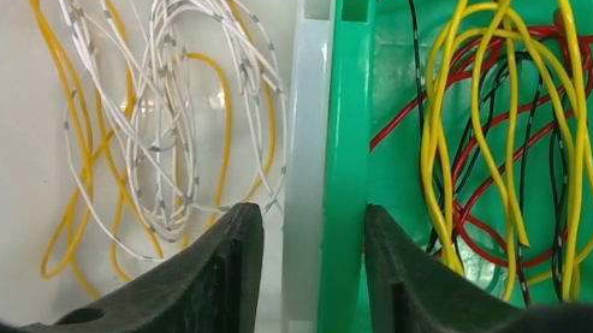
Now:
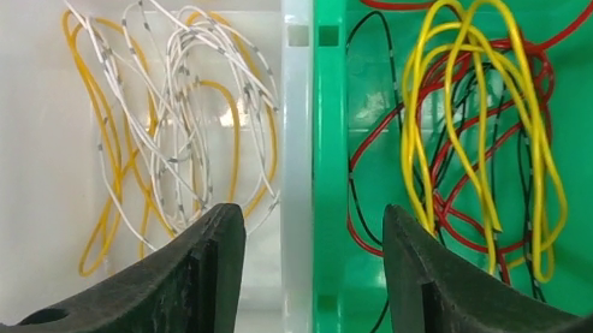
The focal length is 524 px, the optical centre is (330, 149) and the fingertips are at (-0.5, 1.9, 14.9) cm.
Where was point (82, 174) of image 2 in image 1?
[43, 157]
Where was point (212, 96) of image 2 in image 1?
[202, 73]
